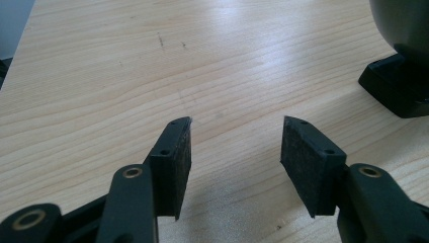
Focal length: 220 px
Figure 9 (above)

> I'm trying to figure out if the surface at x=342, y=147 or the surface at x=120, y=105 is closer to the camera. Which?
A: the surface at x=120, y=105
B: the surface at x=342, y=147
B: the surface at x=342, y=147
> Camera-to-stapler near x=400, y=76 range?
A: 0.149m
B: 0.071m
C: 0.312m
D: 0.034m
A: 0.149m
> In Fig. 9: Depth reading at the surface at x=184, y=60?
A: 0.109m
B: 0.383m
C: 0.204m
C: 0.204m
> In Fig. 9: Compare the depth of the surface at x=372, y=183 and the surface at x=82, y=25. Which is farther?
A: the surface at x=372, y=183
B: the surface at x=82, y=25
B: the surface at x=82, y=25
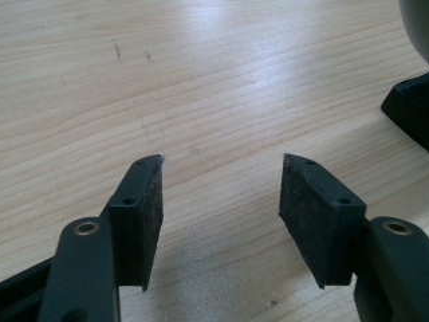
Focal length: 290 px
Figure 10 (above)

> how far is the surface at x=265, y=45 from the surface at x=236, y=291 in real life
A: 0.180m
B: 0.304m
A: 0.180m
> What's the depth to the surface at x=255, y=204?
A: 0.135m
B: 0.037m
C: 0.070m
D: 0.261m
A: 0.135m
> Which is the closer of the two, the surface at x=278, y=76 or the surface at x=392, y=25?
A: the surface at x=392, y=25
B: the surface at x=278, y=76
B: the surface at x=278, y=76
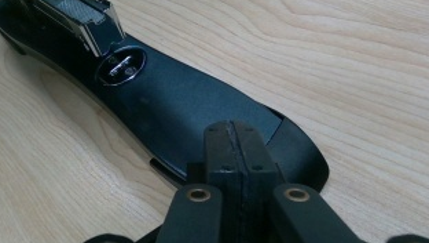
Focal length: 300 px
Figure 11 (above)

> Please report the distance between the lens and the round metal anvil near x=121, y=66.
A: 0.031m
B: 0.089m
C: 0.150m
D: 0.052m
C: 0.150m
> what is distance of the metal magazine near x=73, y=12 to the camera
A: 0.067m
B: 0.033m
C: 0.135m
C: 0.135m
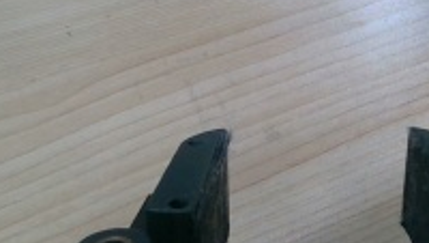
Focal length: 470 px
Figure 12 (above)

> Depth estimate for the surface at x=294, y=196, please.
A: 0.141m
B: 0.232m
A: 0.141m
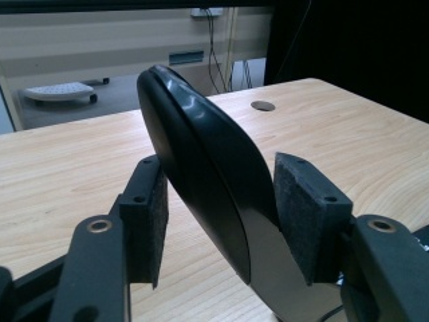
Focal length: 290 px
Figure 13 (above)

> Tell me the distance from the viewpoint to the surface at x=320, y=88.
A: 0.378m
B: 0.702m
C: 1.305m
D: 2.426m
B: 0.702m
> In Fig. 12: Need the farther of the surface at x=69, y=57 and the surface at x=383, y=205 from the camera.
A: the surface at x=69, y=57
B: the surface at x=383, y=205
A: the surface at x=69, y=57
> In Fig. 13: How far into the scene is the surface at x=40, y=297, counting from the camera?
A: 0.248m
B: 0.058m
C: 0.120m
B: 0.058m
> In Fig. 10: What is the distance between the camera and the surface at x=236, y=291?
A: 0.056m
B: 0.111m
B: 0.111m
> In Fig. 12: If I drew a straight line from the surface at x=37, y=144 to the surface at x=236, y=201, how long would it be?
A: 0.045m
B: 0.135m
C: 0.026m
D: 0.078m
D: 0.078m
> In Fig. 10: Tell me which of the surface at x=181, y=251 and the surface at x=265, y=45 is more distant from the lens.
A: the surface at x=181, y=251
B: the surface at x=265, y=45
B: the surface at x=265, y=45
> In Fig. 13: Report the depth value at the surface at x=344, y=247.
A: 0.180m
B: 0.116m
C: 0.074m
C: 0.074m
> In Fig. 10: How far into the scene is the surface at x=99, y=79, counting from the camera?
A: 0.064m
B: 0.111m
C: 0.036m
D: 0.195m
D: 0.195m
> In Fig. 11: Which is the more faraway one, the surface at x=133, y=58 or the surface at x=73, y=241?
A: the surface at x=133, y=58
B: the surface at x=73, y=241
A: the surface at x=133, y=58
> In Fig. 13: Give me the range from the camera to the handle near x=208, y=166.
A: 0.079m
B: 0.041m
A: 0.079m
